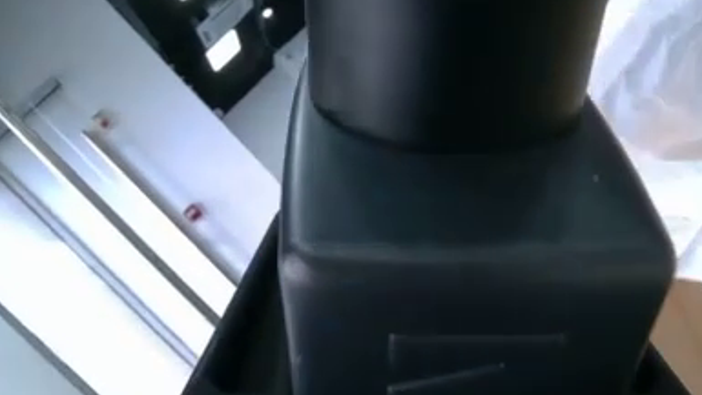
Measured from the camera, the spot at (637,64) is 48 cm away.
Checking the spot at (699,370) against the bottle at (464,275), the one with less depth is the bottle at (464,275).
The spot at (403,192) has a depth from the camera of 6 cm.
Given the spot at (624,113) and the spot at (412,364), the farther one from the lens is the spot at (624,113).
